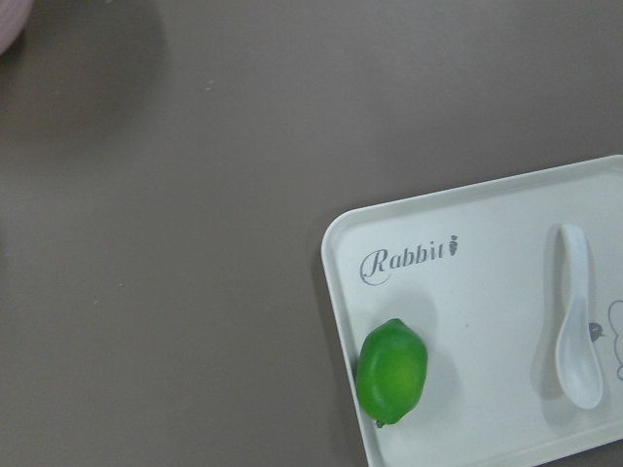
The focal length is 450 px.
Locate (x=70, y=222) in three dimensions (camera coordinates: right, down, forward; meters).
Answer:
(-0.190, -0.011, 0.357)

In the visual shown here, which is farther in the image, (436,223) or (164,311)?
(436,223)

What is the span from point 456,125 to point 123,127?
288 millimetres

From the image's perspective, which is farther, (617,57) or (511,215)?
(617,57)

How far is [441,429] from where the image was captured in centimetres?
34.7

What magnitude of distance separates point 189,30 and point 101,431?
1.101 ft

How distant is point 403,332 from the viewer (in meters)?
0.322

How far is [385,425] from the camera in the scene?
34.4 centimetres

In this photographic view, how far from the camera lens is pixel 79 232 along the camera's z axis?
0.356m

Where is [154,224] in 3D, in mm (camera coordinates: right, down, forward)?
(-126, -10, 362)

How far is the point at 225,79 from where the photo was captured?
0.395 metres

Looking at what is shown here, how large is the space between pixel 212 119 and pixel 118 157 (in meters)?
0.083

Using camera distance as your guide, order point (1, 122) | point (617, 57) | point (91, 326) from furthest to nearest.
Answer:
1. point (617, 57)
2. point (1, 122)
3. point (91, 326)

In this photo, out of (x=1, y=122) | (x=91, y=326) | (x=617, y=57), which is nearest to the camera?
(x=91, y=326)

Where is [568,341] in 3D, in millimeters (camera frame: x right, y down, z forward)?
(208, 85, 366)

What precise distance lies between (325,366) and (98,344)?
0.172 m

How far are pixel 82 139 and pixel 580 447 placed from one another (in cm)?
47.1

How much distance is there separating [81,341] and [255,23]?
305mm

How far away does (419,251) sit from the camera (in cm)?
37.5

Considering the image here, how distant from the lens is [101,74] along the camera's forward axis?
38.5 cm

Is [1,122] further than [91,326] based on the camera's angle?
Yes

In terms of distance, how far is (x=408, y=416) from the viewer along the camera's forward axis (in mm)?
347

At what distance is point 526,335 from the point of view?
36.9 cm
